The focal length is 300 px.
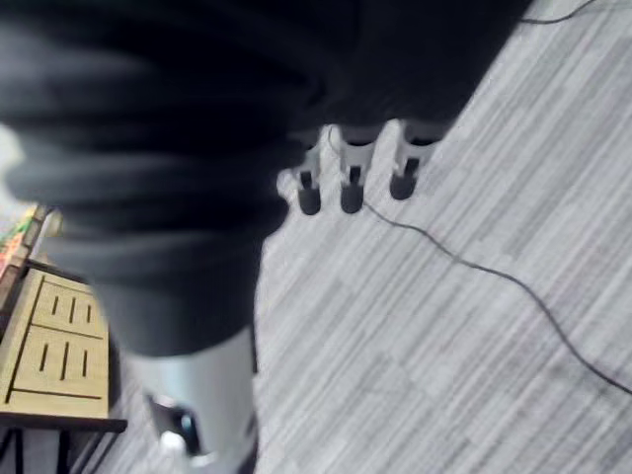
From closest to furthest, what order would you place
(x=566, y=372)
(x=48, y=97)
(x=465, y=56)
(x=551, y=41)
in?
(x=48, y=97) < (x=465, y=56) < (x=566, y=372) < (x=551, y=41)

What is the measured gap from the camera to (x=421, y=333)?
71.9 cm

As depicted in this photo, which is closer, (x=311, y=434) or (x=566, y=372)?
(x=566, y=372)

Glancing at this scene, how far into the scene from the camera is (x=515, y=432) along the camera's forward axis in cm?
53.5

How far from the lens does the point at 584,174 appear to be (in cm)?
61.6

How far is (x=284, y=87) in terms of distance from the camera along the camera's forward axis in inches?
2.30

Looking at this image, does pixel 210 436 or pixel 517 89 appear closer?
pixel 210 436

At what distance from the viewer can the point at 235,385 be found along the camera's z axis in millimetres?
82

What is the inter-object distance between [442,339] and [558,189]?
1.342ft

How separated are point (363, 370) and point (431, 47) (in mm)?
807

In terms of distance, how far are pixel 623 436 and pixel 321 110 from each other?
68.7 cm

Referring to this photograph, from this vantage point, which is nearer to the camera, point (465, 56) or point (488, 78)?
point (465, 56)

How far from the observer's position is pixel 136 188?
0.052m

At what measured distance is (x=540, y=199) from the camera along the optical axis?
2.149 ft

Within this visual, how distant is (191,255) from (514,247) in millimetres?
763

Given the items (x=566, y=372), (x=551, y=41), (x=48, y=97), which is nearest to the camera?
(x=48, y=97)

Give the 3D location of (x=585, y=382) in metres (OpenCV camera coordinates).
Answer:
(0.470, 0.227, 0.498)

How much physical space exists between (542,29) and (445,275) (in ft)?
2.446

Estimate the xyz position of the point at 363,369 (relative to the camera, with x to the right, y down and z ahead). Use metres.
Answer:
(0.146, 0.317, 0.781)

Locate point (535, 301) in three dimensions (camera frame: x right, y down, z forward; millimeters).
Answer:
(451, 105, 590)

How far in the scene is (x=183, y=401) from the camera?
7.0cm

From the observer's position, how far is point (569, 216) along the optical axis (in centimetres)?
60.7

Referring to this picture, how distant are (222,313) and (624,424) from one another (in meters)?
0.686
